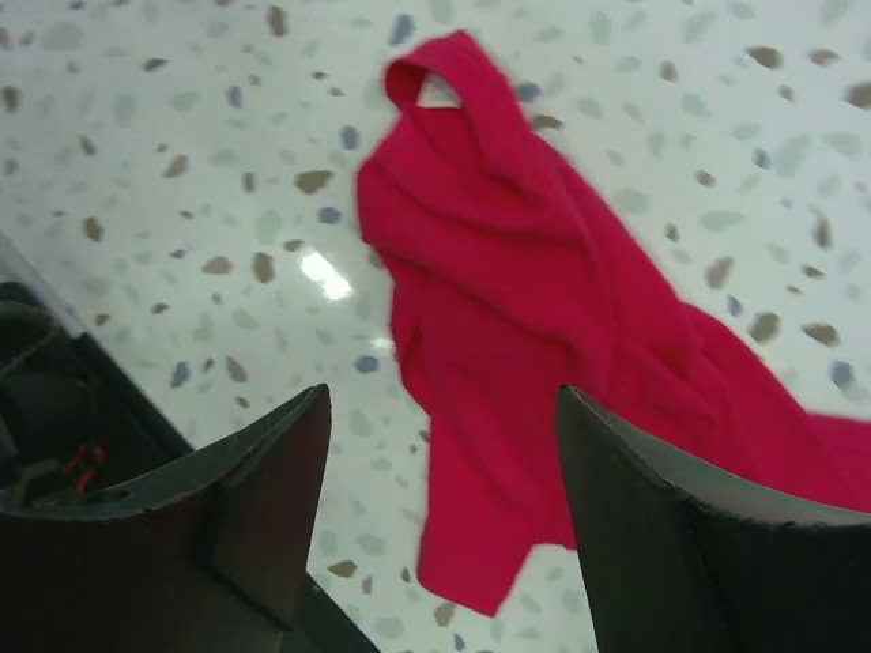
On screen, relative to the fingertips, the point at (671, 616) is lower.
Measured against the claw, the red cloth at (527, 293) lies right.
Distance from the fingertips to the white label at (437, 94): 8 inches.
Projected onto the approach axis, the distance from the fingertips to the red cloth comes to 5 inches.
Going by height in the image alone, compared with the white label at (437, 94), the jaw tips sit lower.
